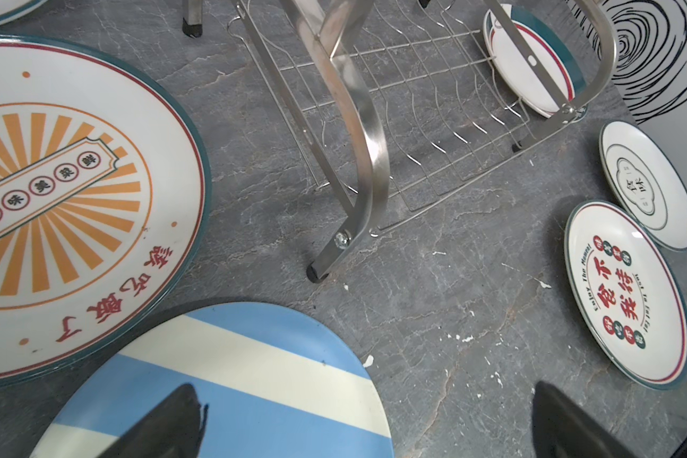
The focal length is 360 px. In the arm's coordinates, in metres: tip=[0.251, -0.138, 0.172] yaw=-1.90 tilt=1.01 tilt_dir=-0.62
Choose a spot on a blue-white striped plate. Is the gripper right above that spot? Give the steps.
Blue-white striped plate: at (299, 444)
Spot straight below the gripper: (256, 400)
Error right in the picture ≈ 0.030 m
Error up in the picture ≈ -0.023 m
Picture right, in the arm's axes = (cos(yaw), sin(yaw)) = (cos(-1.90), sin(-1.90)) = (-0.323, -0.946)
Picture up, in the arm's axes = (-sin(yaw), cos(yaw)) = (0.946, -0.323)
Move = error right * picture right + error up * picture up = 0.030 * (-0.323, -0.946) + (-0.023) * (0.946, -0.323) = (-0.031, -0.021) m
Goal = tip + move = (0.251, -0.138) + (-0.031, -0.021) = (0.220, -0.159) m
Length of the move = sqrt((-0.031)^2 + (-0.021)^2) = 0.037 m
Lined up (within 0.02 m)? 0.037 >= 0.02, so no
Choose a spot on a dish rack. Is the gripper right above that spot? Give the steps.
Dish rack: at (377, 67)
Spot straight below the gripper: (256, 400)
Error right in the picture ≈ 0.089 m
Error up in the picture ≈ 0.307 m
Picture right, in the arm's axes = (cos(yaw), sin(yaw)) = (cos(-1.90), sin(-1.90)) = (-0.323, -0.946)
Picture up, in the arm's axes = (-sin(yaw), cos(yaw)) = (0.946, -0.323)
Move = error right * picture right + error up * picture up = 0.089 * (-0.323, -0.946) + 0.307 * (0.946, -0.323) = (0.262, -0.183) m
Goal = tip + move = (0.251, -0.138) + (0.262, -0.183) = (0.513, -0.321) m
Length of the move = sqrt(0.262^2 + (-0.183)^2) = 0.320 m
Lined up (within 0.02 m)? 0.320 >= 0.02, so no
